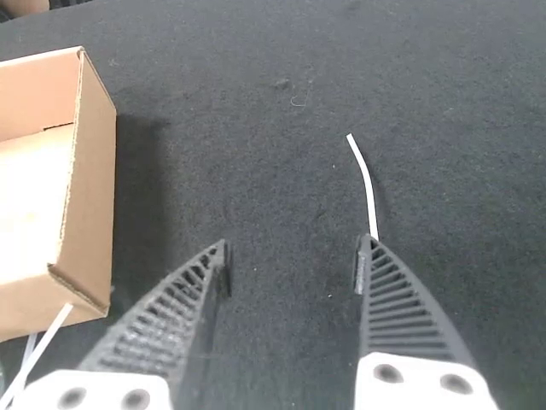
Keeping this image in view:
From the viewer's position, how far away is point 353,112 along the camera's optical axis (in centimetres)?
25.7

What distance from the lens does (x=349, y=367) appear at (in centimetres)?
16.9

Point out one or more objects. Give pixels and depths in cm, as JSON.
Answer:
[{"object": "thin white dip tube", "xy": [366, 178], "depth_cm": 22.4}, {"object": "box", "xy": [80, 162], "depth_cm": 19.3}]

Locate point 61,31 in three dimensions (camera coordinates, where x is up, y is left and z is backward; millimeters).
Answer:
(154, 188, -353)

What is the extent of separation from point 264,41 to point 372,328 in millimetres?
273

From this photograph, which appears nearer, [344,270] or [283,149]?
[344,270]

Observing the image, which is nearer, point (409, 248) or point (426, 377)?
point (426, 377)

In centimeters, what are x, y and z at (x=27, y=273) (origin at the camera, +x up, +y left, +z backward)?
(-2.8, 9.1, -14.6)

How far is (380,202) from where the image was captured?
0.704 ft

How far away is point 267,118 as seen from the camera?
262 mm

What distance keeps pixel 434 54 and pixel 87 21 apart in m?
0.30

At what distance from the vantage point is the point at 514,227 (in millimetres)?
198

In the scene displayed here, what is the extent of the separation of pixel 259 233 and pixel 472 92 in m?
0.17

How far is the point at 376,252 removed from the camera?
12.2 centimetres

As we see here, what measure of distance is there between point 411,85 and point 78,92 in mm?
210

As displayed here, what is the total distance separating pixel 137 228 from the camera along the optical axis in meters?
0.22

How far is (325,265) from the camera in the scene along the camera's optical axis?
0.20 m
